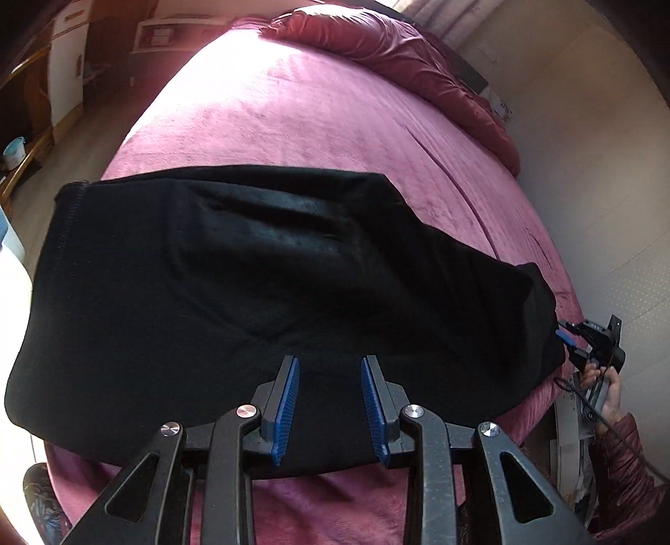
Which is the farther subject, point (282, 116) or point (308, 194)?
point (282, 116)

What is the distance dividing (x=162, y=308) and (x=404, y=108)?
784mm

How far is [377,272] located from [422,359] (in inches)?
3.47

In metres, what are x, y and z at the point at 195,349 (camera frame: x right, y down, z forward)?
(-0.080, 0.035, 0.137)

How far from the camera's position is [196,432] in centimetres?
6.8

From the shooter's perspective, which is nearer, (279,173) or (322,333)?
(322,333)

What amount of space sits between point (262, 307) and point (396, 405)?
0.116 meters

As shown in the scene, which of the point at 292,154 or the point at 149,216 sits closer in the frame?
the point at 149,216

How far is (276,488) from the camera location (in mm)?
128

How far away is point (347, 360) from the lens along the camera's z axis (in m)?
0.179

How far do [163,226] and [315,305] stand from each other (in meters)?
0.132

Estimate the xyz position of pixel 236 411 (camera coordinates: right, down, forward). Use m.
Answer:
(-0.031, 0.040, 0.075)

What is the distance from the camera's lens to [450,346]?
0.230 metres

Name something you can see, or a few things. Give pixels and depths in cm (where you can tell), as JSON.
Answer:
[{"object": "pink bed", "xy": [318, 118], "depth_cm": 32.8}, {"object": "crumpled red quilt", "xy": [402, 55]}, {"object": "small blue bucket", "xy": [14, 150]}]

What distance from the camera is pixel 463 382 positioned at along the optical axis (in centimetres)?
22.2

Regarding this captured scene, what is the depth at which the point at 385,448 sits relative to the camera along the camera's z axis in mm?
66

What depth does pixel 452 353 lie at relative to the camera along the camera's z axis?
22.9cm

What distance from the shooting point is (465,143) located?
78.0 centimetres
